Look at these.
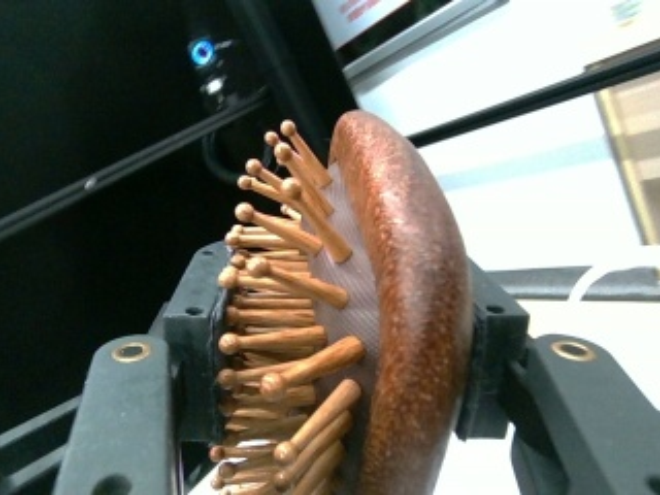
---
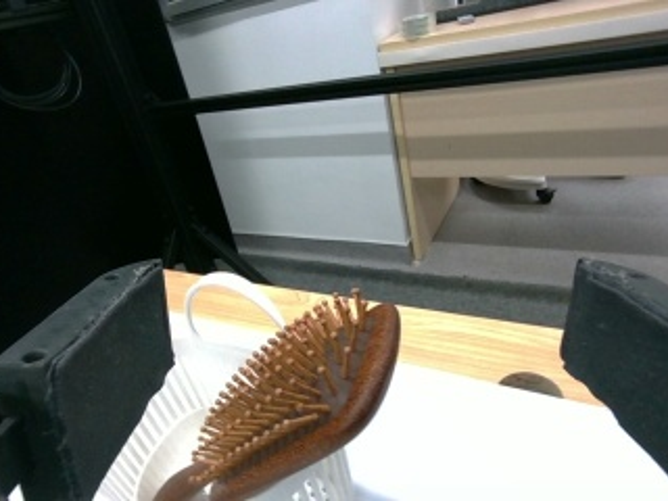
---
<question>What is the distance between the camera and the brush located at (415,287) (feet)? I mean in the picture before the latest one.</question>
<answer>roughly 0.2 ft</answer>
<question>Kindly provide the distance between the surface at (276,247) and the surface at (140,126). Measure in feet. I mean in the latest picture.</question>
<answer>roughly 2.3 ft</answer>
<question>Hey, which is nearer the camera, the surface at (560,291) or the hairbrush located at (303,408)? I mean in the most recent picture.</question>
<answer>the hairbrush located at (303,408)</answer>
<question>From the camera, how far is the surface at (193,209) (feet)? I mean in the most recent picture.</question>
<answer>roughly 5.2 ft</answer>
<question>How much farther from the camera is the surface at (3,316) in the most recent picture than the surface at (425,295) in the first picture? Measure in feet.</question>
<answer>3.9 ft</answer>
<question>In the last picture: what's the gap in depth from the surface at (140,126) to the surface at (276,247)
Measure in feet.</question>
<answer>roughly 1.6 ft</answer>
